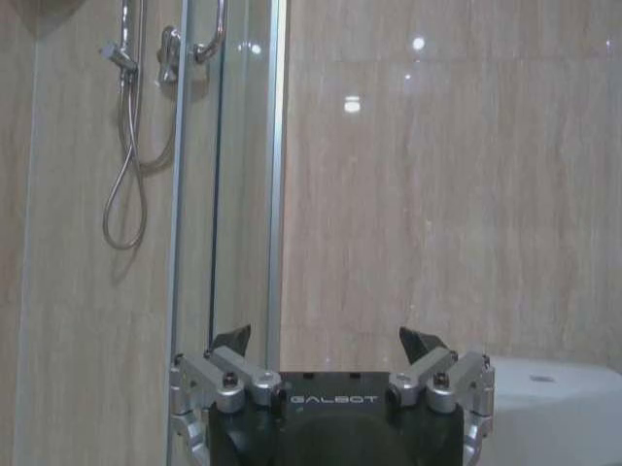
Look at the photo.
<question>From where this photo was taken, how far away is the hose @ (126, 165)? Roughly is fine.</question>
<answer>38 inches.</answer>
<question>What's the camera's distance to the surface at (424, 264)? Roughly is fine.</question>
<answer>34 inches.</answer>
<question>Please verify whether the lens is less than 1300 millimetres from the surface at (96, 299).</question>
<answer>Yes.</answer>
